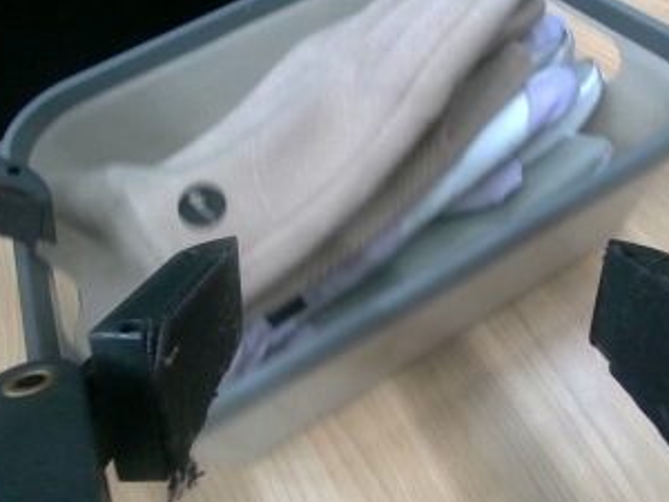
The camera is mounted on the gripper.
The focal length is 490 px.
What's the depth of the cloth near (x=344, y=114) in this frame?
Approximately 16.2 centimetres.
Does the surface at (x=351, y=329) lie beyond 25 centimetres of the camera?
No.
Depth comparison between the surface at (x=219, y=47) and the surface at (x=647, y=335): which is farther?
The surface at (x=219, y=47).
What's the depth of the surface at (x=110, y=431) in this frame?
Approximately 6.8 centimetres.
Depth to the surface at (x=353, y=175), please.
Approximately 15.5 centimetres.
